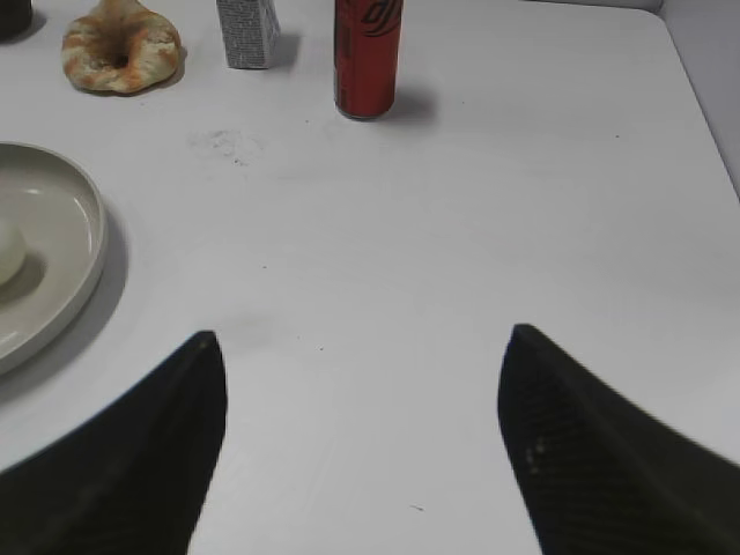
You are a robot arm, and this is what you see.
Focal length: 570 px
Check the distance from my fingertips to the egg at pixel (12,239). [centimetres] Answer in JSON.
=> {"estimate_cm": 33.3}
